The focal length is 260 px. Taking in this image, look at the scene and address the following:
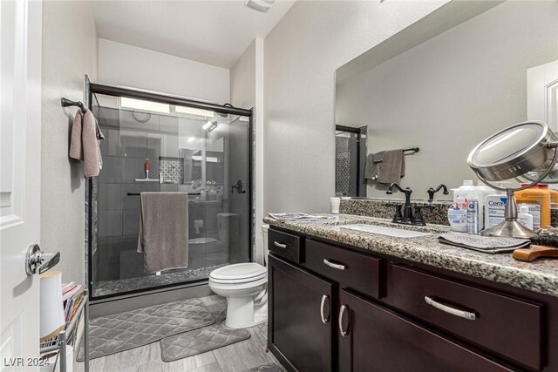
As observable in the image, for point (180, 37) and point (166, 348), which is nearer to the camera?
point (166, 348)

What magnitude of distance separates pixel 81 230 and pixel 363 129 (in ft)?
7.20

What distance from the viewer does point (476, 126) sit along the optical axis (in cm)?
111

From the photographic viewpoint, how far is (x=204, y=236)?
2.89 metres

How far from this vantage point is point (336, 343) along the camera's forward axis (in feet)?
3.38

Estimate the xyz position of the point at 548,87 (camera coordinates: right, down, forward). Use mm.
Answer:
(937, -342, 913)

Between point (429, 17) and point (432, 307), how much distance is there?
1.30 metres

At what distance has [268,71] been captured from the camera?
2695 millimetres

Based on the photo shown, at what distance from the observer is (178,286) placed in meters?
2.47

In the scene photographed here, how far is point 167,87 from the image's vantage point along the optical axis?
10.3ft

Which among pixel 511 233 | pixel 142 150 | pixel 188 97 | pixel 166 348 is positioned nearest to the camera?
pixel 511 233

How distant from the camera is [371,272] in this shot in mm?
866

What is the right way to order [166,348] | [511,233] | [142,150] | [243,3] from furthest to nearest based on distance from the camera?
[142,150] → [243,3] → [166,348] → [511,233]

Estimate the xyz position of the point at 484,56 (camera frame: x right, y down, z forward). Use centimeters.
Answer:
(84, -53, 108)

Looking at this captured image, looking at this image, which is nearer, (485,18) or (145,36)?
(485,18)

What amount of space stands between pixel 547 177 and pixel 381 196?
0.71 m

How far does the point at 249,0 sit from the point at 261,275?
7.14ft

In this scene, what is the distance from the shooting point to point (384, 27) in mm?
1459

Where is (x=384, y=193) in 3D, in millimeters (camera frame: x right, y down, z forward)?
(609, 45, 1511)

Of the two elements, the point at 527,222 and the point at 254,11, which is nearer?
the point at 527,222

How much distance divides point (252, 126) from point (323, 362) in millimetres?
2242

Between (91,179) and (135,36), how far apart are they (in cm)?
163

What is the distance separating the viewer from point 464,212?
3.29ft
